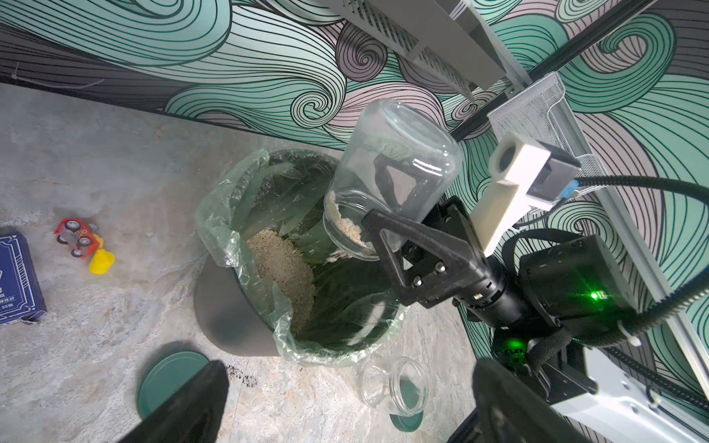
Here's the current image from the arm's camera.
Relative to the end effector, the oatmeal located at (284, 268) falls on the left.
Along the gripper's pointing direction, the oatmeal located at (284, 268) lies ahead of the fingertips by 27.0 centimetres.
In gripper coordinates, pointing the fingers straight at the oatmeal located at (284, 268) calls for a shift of 10.7 centimetres to the left and 15.3 centimetres down.
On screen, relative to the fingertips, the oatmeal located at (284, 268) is higher.
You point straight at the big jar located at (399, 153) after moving 3.2 centimetres to the right and 5.4 centimetres up.
